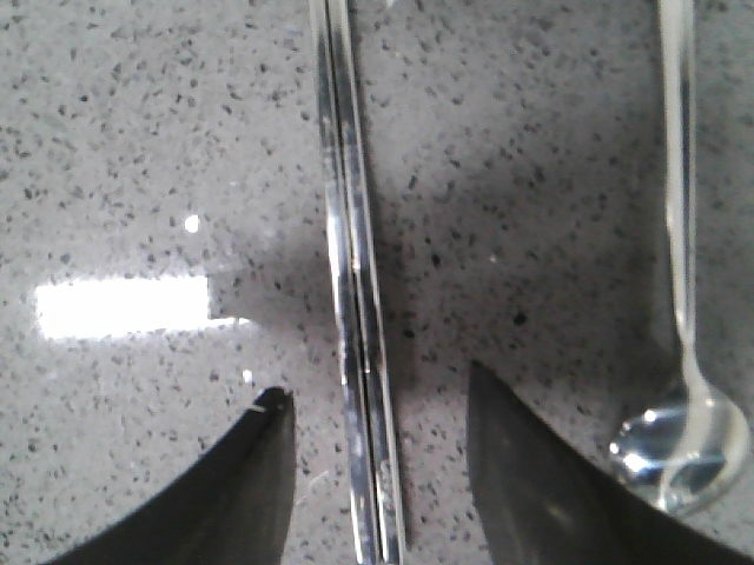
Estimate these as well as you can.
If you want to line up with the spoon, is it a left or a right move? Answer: Going by the photo, right.
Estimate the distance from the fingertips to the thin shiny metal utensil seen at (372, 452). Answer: roughly 4.8 centimetres
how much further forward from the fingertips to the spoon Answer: About 3.0 centimetres.
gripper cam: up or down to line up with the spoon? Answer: Down, in the image.
